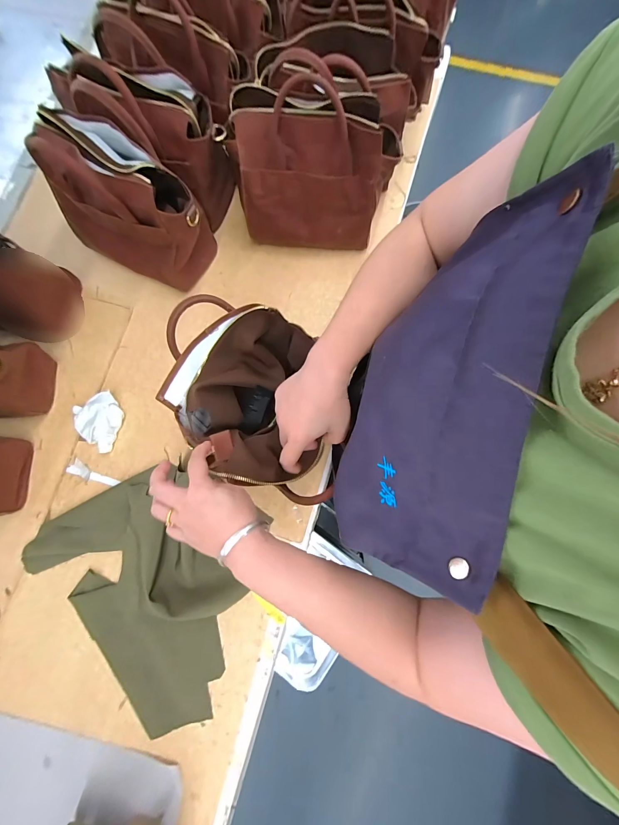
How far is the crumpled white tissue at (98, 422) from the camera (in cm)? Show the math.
Edges: (86, 402), (112, 449)
True size ≈ 9.6 cm
Apparent size = √((112 - 86)² + (449 - 402)²) = 54 px
Focal length ≈ 310 px
Distance = focal length × true size / apparent size = 310 × 9.6 / 54 = 55.1 cm
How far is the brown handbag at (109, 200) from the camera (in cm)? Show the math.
Edges: (32, 130), (205, 272)
True size ≈ 38.2 cm
Apparent size = √((205 - 32)² + (272 - 130)²) = 224 px
Distance = focal length × true size / apparent size = 310 × 38.2 / 224 = 52.9 cm
